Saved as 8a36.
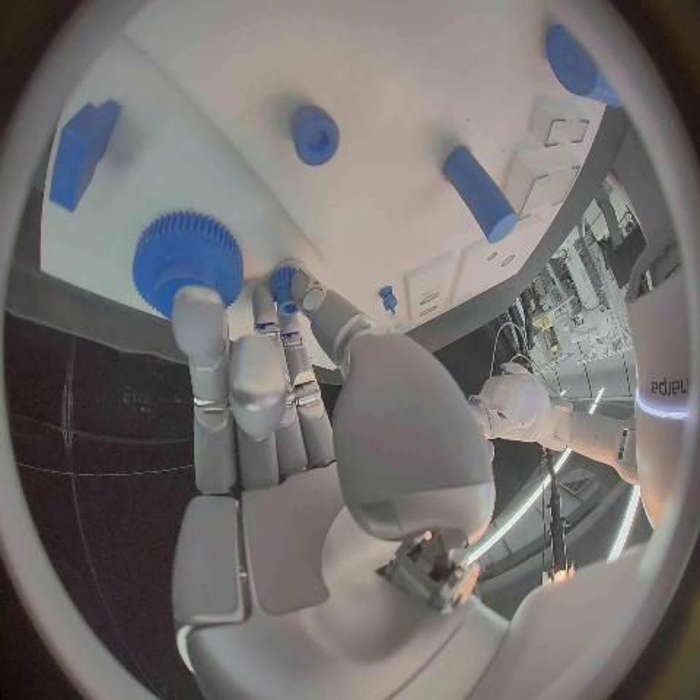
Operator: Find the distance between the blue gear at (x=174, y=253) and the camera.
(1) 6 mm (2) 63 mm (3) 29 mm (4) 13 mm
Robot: 2
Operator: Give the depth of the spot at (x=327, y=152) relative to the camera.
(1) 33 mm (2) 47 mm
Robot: 2
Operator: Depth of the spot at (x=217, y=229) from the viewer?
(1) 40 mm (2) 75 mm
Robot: 2
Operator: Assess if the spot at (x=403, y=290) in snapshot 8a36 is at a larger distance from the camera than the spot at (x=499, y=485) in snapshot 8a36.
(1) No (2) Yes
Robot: 1
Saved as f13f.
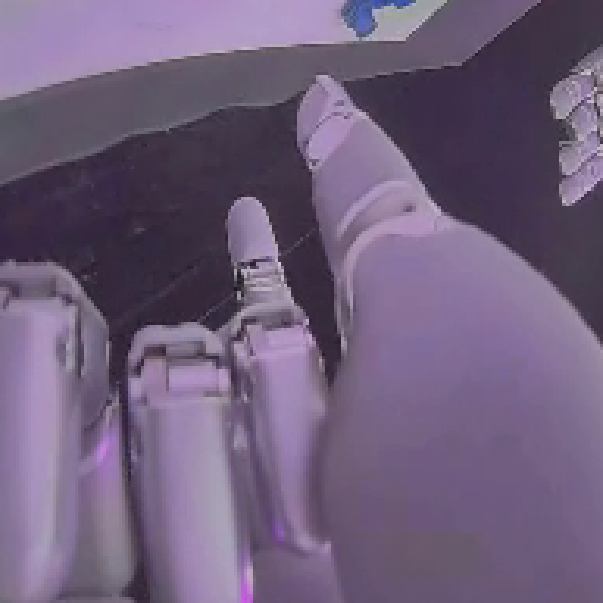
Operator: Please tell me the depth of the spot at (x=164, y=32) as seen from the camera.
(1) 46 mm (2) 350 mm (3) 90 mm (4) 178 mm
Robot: 4
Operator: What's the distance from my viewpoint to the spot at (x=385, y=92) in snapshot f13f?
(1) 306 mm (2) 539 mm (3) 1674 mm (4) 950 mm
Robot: 4
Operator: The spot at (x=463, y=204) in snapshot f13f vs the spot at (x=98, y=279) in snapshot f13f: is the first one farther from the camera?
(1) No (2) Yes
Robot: 2
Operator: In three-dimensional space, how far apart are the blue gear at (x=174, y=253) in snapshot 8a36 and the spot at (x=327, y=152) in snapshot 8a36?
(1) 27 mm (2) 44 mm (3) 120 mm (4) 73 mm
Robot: 4
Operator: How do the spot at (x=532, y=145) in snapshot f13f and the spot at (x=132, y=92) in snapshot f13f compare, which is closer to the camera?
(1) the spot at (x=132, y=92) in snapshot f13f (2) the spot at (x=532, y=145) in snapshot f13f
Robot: 1
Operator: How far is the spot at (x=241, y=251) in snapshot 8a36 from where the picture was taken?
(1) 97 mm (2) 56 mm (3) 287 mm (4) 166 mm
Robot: 1
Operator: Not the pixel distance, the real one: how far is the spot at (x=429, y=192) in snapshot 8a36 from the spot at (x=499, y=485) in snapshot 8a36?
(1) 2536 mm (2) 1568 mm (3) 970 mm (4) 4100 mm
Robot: 2
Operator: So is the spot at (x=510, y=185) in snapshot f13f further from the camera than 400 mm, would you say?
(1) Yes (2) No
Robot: 1
